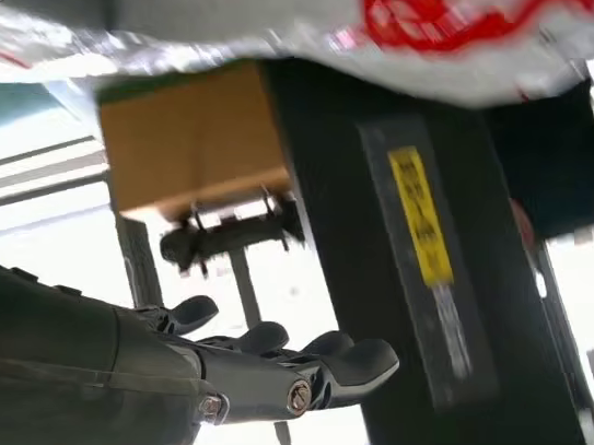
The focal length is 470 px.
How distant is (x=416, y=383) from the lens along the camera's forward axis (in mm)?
320

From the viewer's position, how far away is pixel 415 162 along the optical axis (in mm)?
339

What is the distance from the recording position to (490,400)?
0.32 meters

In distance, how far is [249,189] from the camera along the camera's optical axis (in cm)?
48.1

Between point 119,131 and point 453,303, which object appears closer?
point 453,303

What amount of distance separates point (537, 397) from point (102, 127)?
17.79 inches

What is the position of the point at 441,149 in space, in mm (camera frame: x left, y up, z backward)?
(-102, 52, -341)

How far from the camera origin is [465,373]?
32.1 centimetres

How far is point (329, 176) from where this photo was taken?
0.34m

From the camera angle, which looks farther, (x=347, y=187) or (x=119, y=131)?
(x=119, y=131)

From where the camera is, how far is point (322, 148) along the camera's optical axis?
1.111ft

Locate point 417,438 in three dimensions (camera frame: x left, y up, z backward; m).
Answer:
(-0.079, -0.143, -0.315)

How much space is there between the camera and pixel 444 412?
12.50 inches

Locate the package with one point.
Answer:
(264,28)

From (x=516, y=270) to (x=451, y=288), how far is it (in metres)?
0.05

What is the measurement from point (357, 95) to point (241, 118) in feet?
0.54
